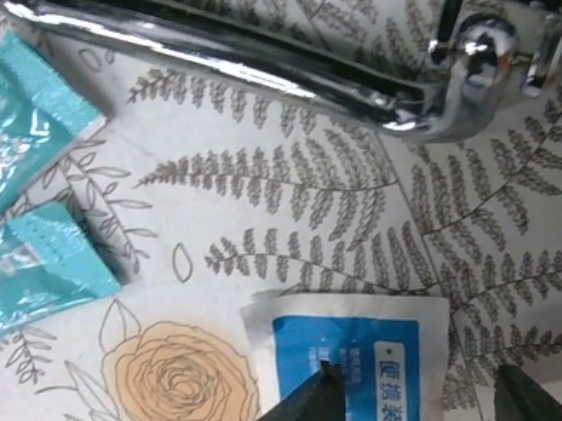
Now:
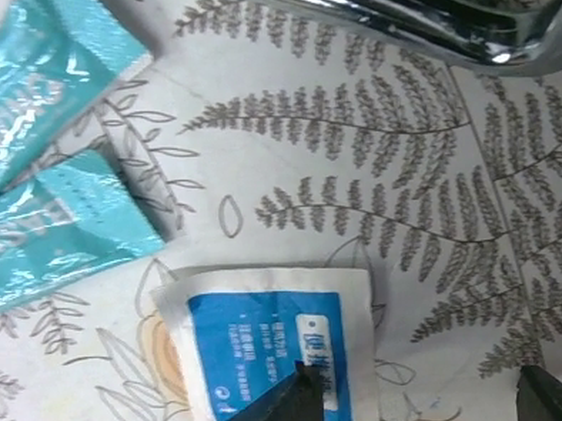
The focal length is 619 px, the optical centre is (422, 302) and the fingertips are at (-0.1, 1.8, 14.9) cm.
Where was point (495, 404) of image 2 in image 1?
out of view
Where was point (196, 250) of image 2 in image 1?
[151, 292]
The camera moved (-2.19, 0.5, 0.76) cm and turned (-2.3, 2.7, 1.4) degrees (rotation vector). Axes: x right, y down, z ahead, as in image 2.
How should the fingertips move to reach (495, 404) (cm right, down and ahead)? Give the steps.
Same point in image 1: out of view, so can't triangulate
Depth by eye ≈ 15.6 cm
Right of the camera = (x - centre x) * depth / focal length = (495 - 422) * 15.6 / 619 = 1.8 cm
Down from the camera = (y - centre y) * depth / focal length = (404 - 302) * 15.6 / 619 = 2.6 cm
From the fingertips = (right, down, depth) - fingertips = (1.8, 2.6, 15.6) - (-0.1, 1.8, 14.9) = (1.9, 0.8, 0.7) cm
Is that point where the fingertips would close? maybe
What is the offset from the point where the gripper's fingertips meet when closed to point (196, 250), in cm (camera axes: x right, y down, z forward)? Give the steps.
Same point in image 1: (151, 292)
Lens distortion: small
Without the rotation = (151, 292) rotated by (2.3, -2.7, -1.4) degrees = (115, 274)
Parallax in x = 115 - 196 = -81 px
Pixels from centre = 115 - 422 = -307 px
Depth = (focal length * move right - pixels from centre * move ahead) / parallax = (619 * (-2.19) - (-307) * 0.76) / (-81) = (-1355.61 - (-233.32)) / (-81) = -1122.29 / (-81) = 13.9 cm
Right of the camera = (x - centre x) * depth / focal length = (196 - 422) * 13.9 / 619 = -5.1 cm
Down from the camera = (y - centre y) * depth / focal length = (250 - 302) * 13.9 / 619 = -1.2 cm
From the fingertips = (right, down, depth) - fingertips = (-5.1, -1.2, 13.9) - (-0.1, 1.8, 14.9) = (-5.0, -3.0, -1.0) cm
Is that point where the fingertips would close? no
